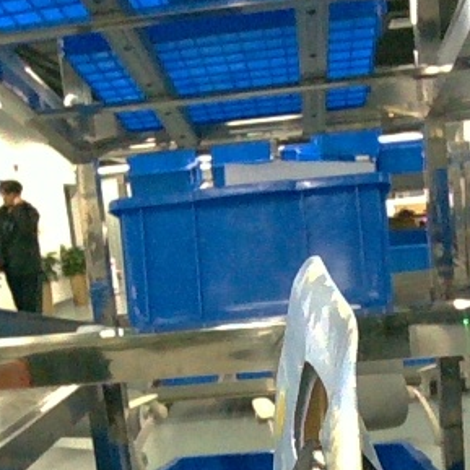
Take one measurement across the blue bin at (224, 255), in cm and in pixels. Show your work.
Real size ≈ 32.4 cm
Edge pixels: (126, 265), (385, 240)
Size in pixels = √((385 - 126)² + (265 - 240)²) = 260 px
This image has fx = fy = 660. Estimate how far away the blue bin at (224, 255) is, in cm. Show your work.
Distance from the camera = focal length · real size / size in pixels = 660 · 32.4 / 260 = 82.2 cm
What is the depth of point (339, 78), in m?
0.979
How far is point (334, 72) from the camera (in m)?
1.027
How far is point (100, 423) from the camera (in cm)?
129.0
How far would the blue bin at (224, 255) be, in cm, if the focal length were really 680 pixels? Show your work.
Distance from the camera = focal length · real size / size in pixels = 680 · 32.4 / 260 = 84.7 cm
